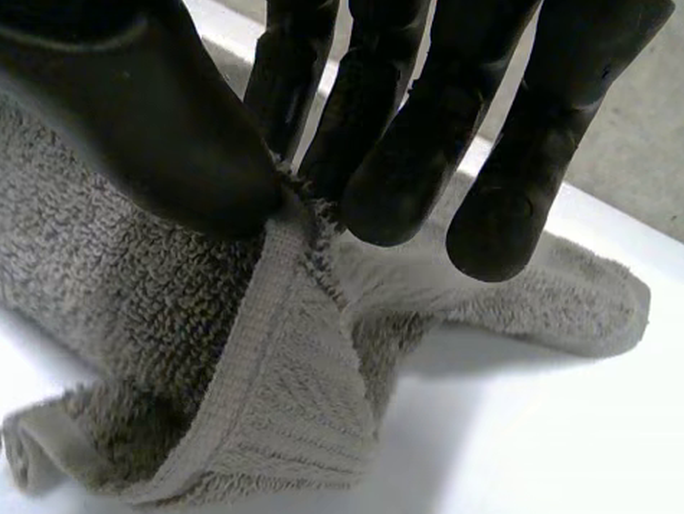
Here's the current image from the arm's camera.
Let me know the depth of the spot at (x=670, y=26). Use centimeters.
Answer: Roughly 55.3 centimeters from the viewpoint.
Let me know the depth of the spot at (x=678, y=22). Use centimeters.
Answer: Roughly 54.9 centimeters from the viewpoint.
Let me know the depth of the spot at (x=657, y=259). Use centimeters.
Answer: Roughly 51.3 centimeters from the viewpoint.
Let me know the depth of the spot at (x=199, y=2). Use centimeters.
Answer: Roughly 71.5 centimeters from the viewpoint.
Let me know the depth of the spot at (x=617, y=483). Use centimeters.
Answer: Roughly 19.9 centimeters from the viewpoint.
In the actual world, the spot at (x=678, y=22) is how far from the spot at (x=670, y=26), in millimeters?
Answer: Close to 7 millimeters.
